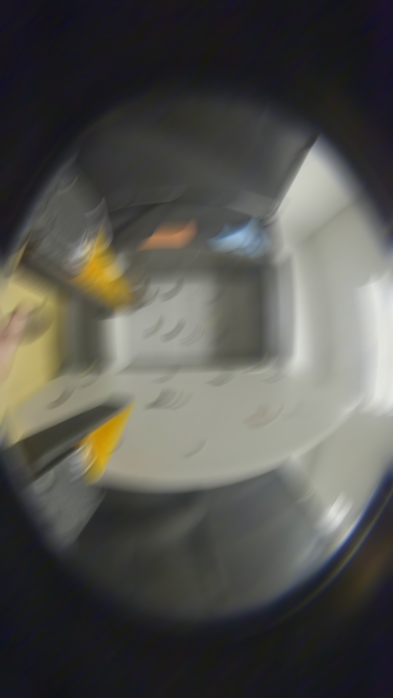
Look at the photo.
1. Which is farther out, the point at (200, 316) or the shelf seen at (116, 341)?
the point at (200, 316)
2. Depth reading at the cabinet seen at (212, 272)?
65.4 centimetres
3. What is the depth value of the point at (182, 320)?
74.4 centimetres
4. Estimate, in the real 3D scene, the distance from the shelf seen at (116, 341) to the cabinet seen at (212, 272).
48.7 centimetres
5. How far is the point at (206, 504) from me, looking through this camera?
70.9 centimetres
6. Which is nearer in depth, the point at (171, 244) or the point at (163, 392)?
the point at (163, 392)
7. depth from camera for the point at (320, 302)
134.3 centimetres
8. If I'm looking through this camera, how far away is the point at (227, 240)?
91.8 centimetres
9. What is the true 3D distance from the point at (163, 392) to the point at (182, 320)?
47.3 centimetres
